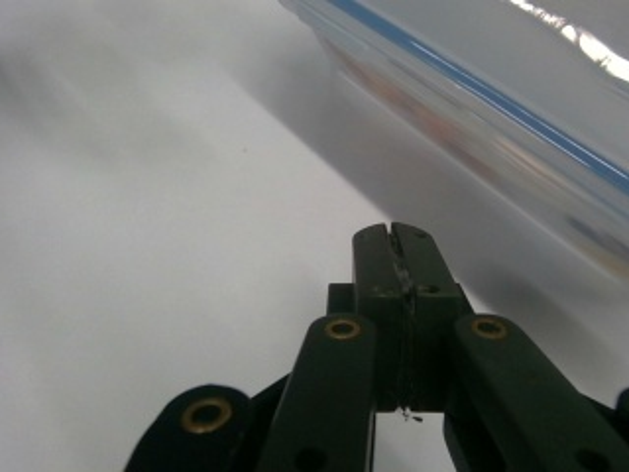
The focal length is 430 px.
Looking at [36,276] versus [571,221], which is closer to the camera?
[571,221]

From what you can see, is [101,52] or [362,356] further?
[101,52]

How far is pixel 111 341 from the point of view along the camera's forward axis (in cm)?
16.7

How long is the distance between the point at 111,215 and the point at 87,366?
0.065 metres

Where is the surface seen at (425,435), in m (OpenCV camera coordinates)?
(0.036, 0.064, 0.133)

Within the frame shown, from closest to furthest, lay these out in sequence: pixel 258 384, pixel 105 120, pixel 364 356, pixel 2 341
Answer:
pixel 364 356 → pixel 258 384 → pixel 2 341 → pixel 105 120

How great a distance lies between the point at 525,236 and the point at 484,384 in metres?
0.118

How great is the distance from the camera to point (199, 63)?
23.5 centimetres

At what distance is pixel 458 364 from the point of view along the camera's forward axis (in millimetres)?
67

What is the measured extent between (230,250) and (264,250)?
0.55 inches

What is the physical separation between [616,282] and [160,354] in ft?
0.551

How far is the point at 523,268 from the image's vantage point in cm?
15.3

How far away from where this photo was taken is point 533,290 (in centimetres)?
14.9

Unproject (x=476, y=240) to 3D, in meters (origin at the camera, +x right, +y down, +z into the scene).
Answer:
(0.063, 0.002, 0.161)

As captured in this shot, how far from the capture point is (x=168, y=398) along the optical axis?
0.154 m

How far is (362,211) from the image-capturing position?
6.93 inches

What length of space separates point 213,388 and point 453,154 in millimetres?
151

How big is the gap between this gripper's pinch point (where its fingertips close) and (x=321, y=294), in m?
0.055

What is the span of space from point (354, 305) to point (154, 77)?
0.204 m

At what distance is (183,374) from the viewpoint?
15.7 cm

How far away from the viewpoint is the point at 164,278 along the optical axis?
6.95 inches

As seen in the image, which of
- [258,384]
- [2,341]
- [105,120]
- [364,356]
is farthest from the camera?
[105,120]

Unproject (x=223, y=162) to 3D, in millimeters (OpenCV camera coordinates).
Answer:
(-41, -34, 200)

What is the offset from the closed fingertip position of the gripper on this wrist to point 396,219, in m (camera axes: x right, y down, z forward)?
(0.014, -0.013, 0.060)

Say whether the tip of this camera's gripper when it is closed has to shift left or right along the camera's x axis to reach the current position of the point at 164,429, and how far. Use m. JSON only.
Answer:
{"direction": "left", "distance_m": 0.038}

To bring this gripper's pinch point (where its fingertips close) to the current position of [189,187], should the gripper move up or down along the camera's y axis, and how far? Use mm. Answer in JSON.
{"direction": "up", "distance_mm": 28}
